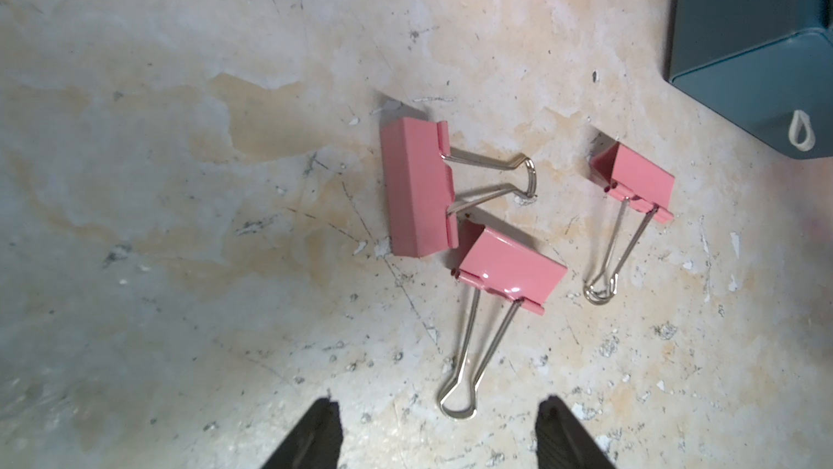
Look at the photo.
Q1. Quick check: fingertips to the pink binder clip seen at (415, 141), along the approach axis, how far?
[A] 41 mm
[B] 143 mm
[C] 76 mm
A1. C

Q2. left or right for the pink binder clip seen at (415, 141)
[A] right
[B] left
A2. B

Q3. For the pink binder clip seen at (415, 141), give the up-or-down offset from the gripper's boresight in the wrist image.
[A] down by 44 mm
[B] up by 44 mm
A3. B

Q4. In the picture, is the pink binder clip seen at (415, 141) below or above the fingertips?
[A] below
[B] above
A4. B

